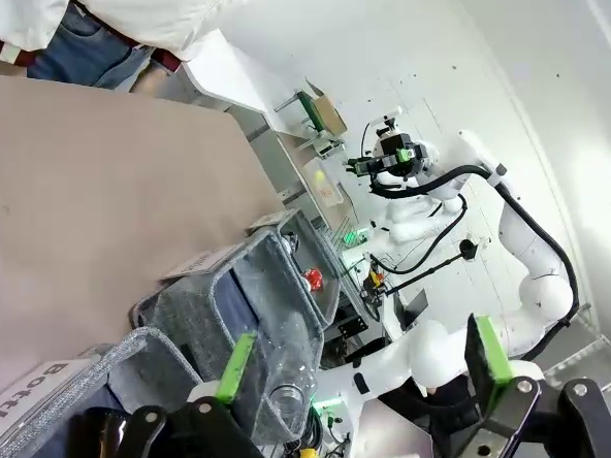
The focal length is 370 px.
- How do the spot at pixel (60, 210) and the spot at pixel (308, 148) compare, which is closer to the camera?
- the spot at pixel (60, 210)
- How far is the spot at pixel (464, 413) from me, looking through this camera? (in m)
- 2.695 metres
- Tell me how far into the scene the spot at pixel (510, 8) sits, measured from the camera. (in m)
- 2.485 metres
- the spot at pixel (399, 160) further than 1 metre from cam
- no
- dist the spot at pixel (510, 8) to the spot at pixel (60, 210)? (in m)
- 3.501 metres
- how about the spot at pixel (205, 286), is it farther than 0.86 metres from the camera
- no
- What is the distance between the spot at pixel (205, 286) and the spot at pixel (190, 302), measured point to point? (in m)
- 0.024 metres
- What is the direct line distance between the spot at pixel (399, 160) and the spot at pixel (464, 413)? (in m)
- 2.817 metres
